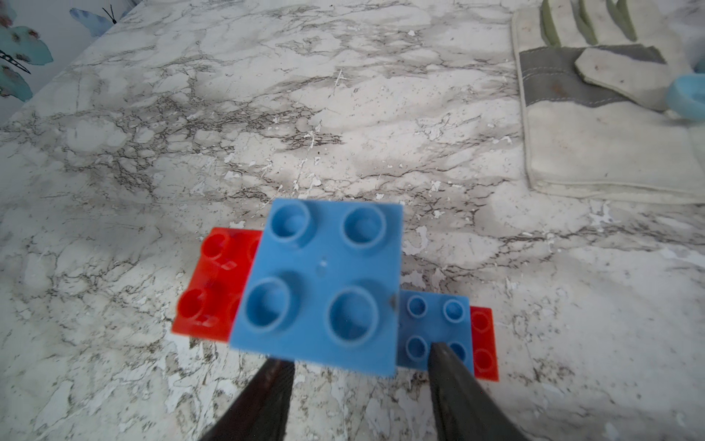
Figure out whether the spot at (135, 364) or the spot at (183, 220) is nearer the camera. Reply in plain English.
Should be the spot at (135, 364).
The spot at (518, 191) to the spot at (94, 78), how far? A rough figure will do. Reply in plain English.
~62 centimeters
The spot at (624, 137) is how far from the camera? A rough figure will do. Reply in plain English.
Roughly 20 centimeters from the viewpoint.
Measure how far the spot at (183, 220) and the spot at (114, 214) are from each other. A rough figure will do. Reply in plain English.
My estimate is 9 centimeters.
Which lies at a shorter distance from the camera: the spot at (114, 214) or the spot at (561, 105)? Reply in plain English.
The spot at (561, 105) is nearer.
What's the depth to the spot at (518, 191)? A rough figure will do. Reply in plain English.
20 centimeters.
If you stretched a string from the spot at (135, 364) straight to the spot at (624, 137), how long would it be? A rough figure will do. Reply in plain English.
42 centimeters or so.
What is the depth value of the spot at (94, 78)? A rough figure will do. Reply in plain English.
Looks like 40 centimeters.
